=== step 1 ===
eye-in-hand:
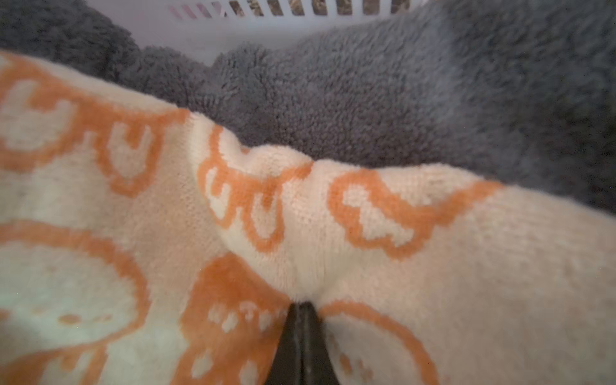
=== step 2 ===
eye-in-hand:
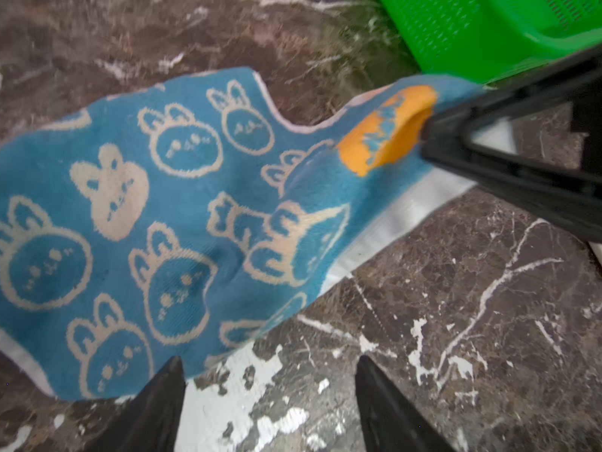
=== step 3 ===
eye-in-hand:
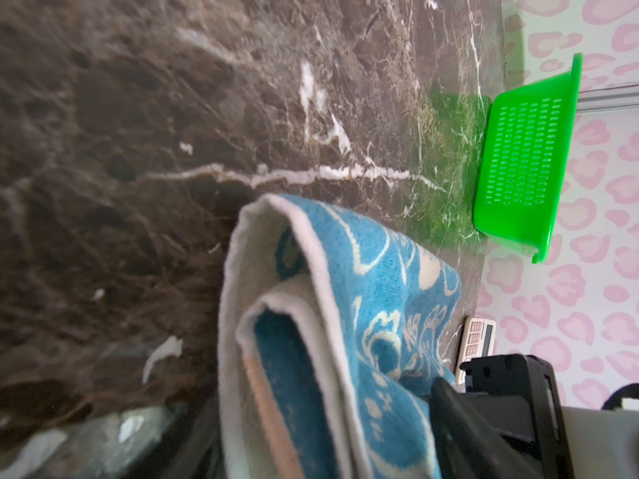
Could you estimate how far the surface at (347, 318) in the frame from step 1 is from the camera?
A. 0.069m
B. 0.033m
A. 0.069m
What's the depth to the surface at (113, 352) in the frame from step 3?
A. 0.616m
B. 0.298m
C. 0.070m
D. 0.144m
C. 0.070m
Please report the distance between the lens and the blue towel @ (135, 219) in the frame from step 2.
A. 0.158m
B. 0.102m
A. 0.158m
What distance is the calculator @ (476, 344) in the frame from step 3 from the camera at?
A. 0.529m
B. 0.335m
A. 0.529m
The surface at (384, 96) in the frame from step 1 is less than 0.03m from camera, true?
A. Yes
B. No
B. No
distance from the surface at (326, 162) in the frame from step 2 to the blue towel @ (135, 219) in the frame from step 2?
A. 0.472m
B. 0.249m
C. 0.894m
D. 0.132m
D. 0.132m
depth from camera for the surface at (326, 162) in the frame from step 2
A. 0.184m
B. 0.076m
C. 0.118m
C. 0.118m
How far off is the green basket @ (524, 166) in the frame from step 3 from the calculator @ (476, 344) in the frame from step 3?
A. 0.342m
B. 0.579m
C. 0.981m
A. 0.342m
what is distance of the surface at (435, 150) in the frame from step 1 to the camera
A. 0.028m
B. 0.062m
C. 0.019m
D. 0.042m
B. 0.062m
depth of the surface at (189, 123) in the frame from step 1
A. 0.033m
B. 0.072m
B. 0.072m
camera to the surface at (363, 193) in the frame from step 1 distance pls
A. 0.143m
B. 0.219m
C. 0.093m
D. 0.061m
D. 0.061m
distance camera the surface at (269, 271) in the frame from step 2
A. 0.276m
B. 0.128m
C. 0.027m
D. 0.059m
B. 0.128m
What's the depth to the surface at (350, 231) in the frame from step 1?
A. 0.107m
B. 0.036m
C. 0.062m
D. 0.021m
C. 0.062m
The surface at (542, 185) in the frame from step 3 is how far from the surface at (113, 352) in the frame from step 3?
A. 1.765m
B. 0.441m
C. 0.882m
B. 0.441m
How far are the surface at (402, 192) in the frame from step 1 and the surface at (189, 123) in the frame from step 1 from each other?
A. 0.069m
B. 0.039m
A. 0.069m
